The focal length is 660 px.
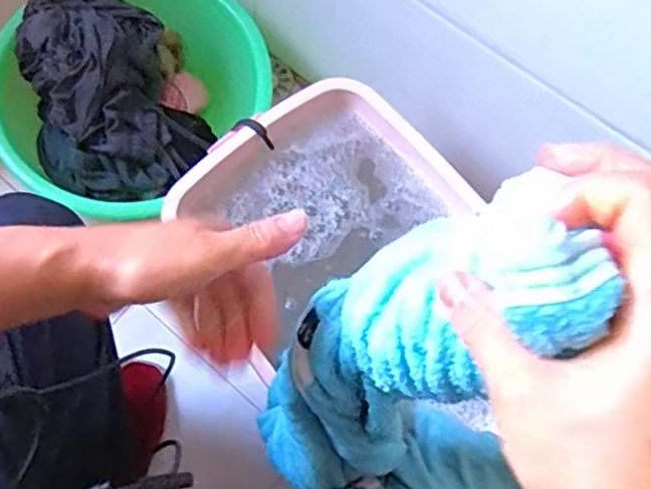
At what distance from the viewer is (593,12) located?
686mm

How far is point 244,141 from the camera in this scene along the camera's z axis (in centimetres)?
72.7

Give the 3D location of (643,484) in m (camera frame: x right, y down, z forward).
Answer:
(0.093, 0.072, 0.220)

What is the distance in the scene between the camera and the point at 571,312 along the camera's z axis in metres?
0.227

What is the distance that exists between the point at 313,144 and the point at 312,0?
219mm

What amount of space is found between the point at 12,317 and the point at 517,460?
238 millimetres

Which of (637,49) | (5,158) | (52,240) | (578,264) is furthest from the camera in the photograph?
(5,158)

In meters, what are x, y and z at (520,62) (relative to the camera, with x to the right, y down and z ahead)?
(0.206, -0.200, 0.760)

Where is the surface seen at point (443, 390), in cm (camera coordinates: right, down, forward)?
(5.0, 6.6, 31.2)

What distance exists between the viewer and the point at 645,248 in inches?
9.13

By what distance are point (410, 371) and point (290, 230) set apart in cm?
9.2

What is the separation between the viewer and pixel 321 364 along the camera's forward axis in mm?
411

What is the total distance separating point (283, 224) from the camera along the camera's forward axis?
34.7cm

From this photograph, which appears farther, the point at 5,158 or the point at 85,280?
the point at 5,158

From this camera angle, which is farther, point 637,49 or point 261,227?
point 637,49

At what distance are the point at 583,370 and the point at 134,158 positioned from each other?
2.258 ft

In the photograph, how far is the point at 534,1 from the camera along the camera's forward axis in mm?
715

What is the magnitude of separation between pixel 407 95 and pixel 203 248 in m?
0.587

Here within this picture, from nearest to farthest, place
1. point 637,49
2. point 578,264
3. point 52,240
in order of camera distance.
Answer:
point 578,264 < point 52,240 < point 637,49

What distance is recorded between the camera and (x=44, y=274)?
1.011 ft

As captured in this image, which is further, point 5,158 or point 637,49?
point 5,158

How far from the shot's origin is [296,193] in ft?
2.455

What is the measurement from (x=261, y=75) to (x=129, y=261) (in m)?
0.583
